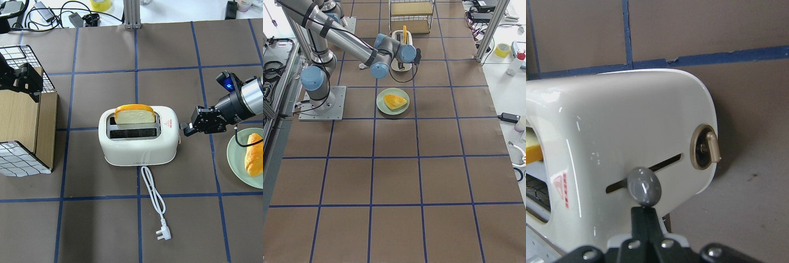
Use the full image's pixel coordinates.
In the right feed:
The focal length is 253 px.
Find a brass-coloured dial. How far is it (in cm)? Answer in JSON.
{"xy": [706, 154], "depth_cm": 21.7}
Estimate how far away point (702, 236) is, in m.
0.299
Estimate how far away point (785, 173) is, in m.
0.218
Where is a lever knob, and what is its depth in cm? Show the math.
Location: (644, 186)
Endpoints: (633, 170), (655, 204)
Size in pixels = sqrt((655 - 633)**2 + (204 - 170)**2) = 40 px
True size ~ 2.5 cm
Distance from the camera = focal length * true size / size in pixels = 253 * 2.5 / 40 = 15.8 cm
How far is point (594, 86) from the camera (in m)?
0.177
